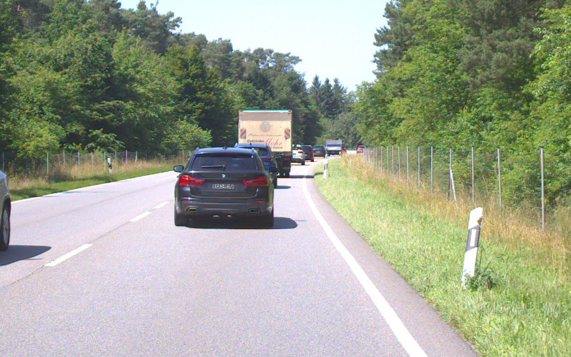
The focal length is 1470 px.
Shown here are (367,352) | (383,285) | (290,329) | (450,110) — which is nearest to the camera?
(367,352)

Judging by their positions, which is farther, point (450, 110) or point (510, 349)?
point (450, 110)

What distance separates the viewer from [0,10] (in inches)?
2253

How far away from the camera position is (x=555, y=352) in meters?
9.82

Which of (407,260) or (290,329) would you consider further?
(407,260)

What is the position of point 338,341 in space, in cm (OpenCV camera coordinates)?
(41, 126, 1139)

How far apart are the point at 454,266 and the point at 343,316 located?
421 centimetres

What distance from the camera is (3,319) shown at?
12604mm

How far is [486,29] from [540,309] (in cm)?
4660

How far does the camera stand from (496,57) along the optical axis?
2216 inches

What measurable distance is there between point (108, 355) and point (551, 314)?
13.1 ft

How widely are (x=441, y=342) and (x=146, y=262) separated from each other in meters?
7.89

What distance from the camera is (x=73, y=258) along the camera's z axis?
19270 mm

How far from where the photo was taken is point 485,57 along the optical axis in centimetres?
5629

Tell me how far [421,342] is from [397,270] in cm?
652

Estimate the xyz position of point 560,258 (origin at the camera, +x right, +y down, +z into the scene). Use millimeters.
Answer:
(3413, 986, 18257)

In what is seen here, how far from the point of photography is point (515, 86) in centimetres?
5963

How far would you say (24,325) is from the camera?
1229cm

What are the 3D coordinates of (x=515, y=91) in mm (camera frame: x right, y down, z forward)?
(9304, -3514, 59486)

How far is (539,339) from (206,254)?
10.2 metres

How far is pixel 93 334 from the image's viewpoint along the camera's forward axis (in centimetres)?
1183

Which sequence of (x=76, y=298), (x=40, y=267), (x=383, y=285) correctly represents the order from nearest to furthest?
(x=76, y=298) < (x=383, y=285) < (x=40, y=267)

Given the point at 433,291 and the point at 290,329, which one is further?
the point at 433,291
